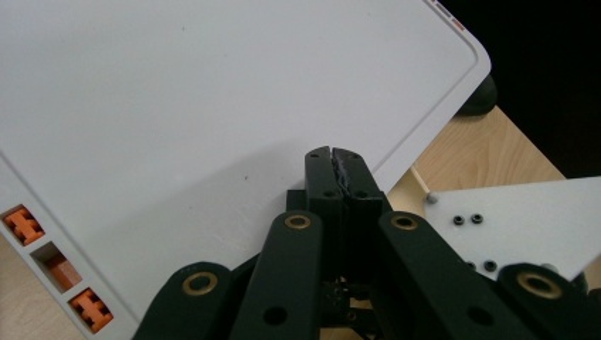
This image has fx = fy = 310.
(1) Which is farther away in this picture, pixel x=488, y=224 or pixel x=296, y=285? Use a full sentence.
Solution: In terms of distance to the camera, between pixel x=488, y=224 and pixel x=296, y=285 the larger belongs to pixel x=488, y=224.
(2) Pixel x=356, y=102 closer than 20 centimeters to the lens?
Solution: Yep
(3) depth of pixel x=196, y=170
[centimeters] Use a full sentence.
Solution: The depth of pixel x=196, y=170 is 10.1 centimeters.
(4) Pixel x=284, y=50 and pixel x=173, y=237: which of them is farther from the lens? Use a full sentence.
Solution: As for pixel x=284, y=50 and pixel x=173, y=237, the farther away is pixel x=284, y=50.
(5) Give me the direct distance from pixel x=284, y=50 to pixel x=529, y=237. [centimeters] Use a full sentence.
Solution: The direct distance between pixel x=284, y=50 and pixel x=529, y=237 works out to 12.9 centimeters.
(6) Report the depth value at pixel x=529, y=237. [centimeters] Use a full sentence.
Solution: Measured from the camera, pixel x=529, y=237 is 12.2 centimeters away.
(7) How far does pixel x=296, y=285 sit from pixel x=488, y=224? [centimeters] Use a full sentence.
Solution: The actual distance between pixel x=488, y=224 and pixel x=296, y=285 is close to 11.1 centimeters.
